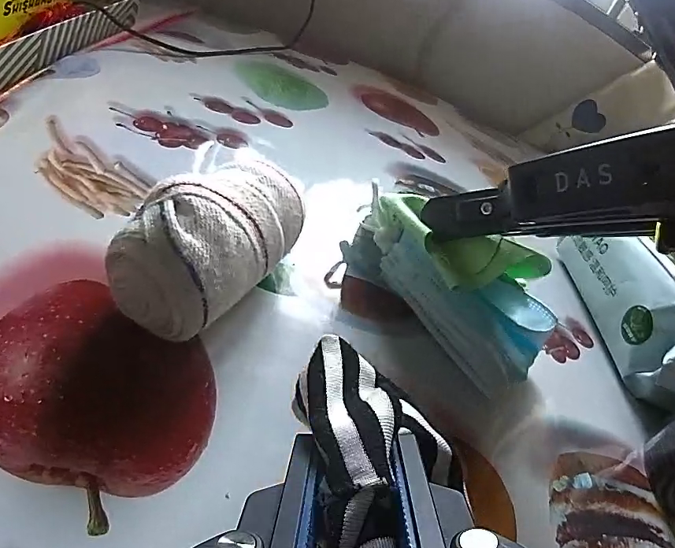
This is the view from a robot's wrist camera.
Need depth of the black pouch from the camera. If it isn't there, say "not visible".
not visible
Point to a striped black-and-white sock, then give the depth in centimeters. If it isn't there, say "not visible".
(361, 429), 11.0 cm
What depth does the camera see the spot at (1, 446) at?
10.7 cm
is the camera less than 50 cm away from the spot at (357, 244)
yes
